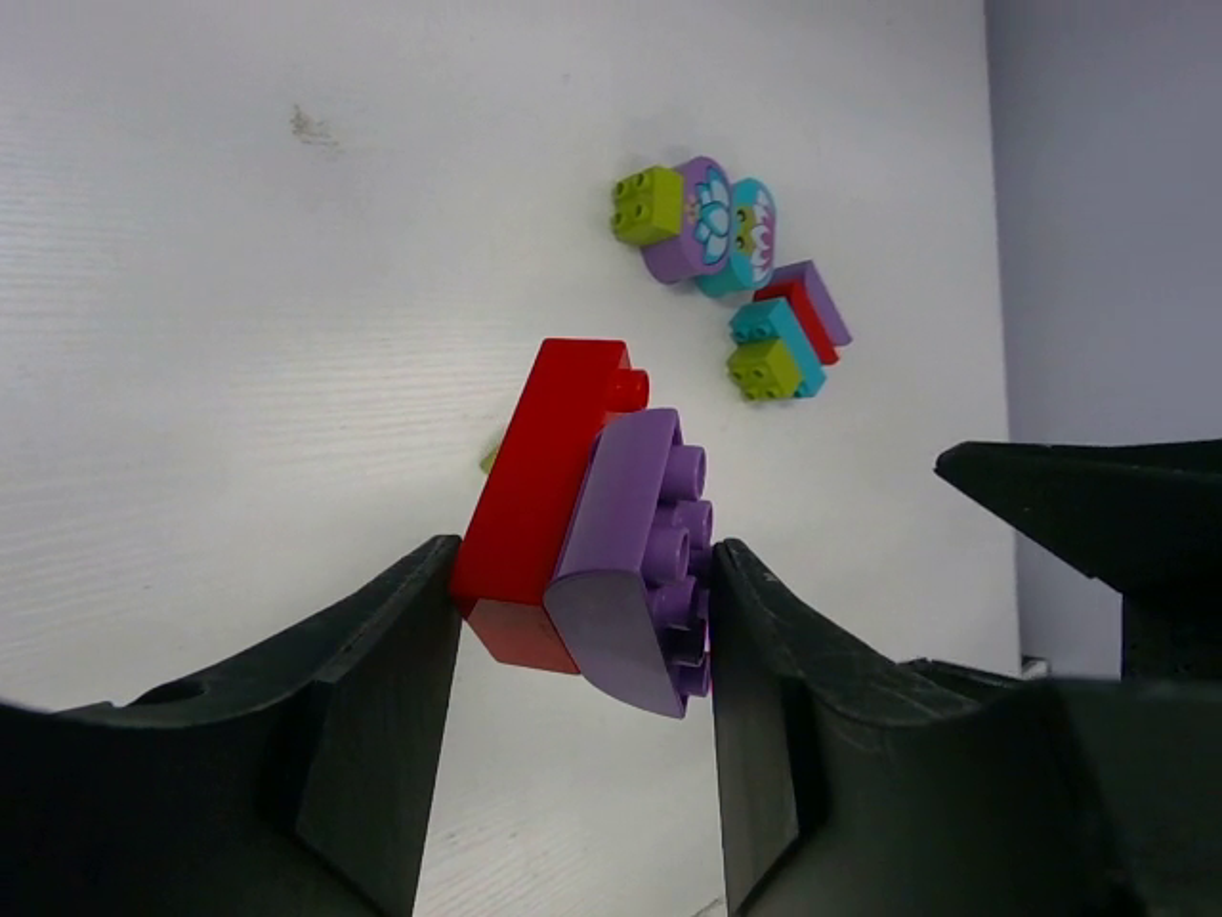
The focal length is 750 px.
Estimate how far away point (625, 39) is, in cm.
40.0
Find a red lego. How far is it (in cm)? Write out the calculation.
Position in the image: (583, 383)
Opposite edges: (504, 662), (588, 340)
Size in the image = sqrt((588 - 504)**2 + (662 - 340)**2) = 333 px
Actual size ~ 6.8 cm
Distance = focal length * actual size / size in the image = 750 * 6.8 / 333 = 15.3 cm
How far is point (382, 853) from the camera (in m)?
0.100
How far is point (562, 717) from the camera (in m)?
0.382
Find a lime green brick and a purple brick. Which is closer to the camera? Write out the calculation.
Lime green brick: pixel (646, 218), depth ~ 37.6 cm
Purple brick: pixel (625, 600), depth ~ 11.6 cm
Depths: 11.6 < 37.6
Closer to the camera: purple brick
